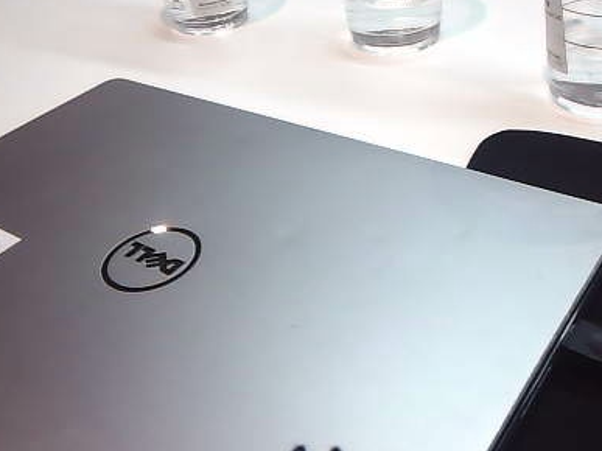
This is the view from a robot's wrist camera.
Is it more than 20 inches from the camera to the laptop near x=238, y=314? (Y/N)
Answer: N
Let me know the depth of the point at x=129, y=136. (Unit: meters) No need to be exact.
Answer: 0.39
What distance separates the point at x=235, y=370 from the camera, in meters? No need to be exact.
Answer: 0.25
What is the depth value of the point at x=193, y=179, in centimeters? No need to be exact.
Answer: 35
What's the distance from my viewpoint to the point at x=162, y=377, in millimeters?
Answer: 254
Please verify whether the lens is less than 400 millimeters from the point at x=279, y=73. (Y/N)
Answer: N
